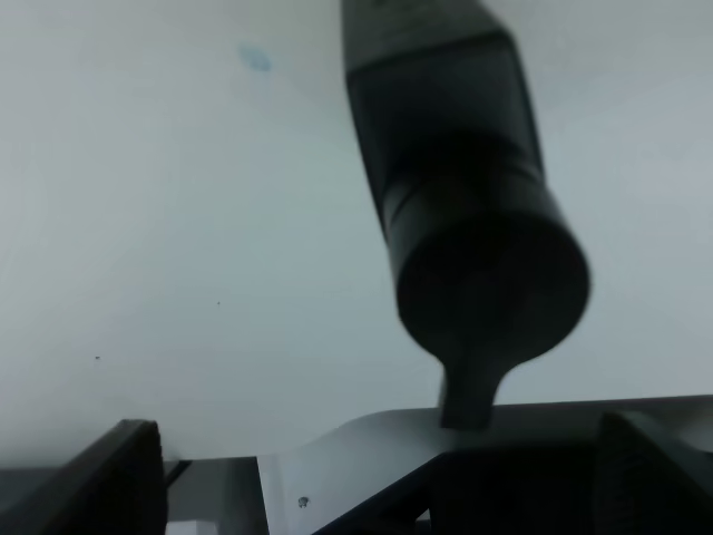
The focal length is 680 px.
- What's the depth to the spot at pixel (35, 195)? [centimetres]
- Approximately 27.1 cm.
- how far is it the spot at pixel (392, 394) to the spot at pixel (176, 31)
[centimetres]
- The distance is about 19.4 cm.
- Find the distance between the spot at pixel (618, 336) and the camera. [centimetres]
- It's roughly 32.4 cm from the lens.
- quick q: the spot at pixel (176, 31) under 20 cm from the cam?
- no
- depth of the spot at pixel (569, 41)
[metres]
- It's 0.249 m away.
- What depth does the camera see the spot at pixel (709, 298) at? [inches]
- The depth is 12.4 in.
